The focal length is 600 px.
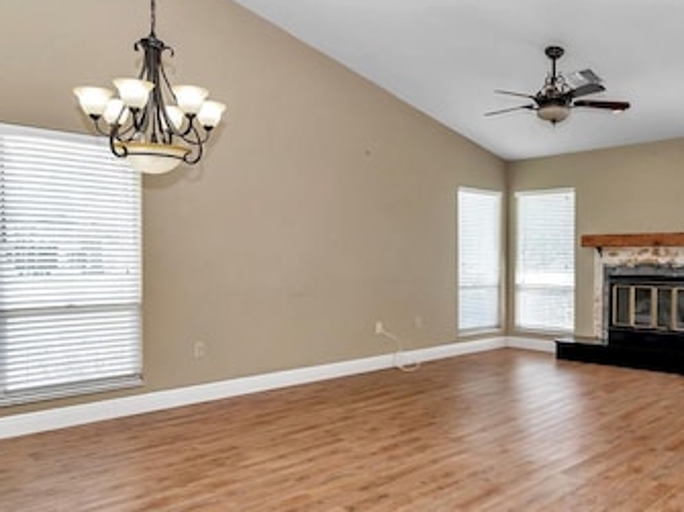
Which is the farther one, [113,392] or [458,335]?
[458,335]

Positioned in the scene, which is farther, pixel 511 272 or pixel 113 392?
pixel 511 272

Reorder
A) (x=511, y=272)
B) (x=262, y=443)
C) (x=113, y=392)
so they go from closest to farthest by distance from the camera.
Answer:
(x=262, y=443) < (x=113, y=392) < (x=511, y=272)

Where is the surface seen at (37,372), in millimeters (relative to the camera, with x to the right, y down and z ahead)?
(-2194, 874, 4905)

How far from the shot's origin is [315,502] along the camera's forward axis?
10.5 feet

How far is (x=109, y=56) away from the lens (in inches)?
203

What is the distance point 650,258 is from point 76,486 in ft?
20.4

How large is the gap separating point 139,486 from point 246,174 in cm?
306

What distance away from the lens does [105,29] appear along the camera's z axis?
5146 mm

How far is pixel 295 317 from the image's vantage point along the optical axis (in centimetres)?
620

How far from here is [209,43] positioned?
18.5 ft

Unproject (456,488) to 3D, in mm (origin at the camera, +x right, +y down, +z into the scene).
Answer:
(643, 1296, 3254)

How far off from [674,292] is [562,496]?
453cm

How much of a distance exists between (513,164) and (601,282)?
220cm

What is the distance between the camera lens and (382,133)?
22.9ft

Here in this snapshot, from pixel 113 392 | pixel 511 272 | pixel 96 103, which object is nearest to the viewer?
pixel 96 103

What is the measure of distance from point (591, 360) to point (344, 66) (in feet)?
14.5

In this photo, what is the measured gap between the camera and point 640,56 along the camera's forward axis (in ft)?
16.3

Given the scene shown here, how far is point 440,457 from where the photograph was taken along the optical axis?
12.4ft

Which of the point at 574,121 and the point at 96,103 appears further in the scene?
the point at 574,121

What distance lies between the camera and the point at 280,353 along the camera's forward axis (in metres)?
6.10

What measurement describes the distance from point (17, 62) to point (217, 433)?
3014mm

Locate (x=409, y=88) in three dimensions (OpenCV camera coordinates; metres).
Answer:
(0.79, -1.88, 6.84)
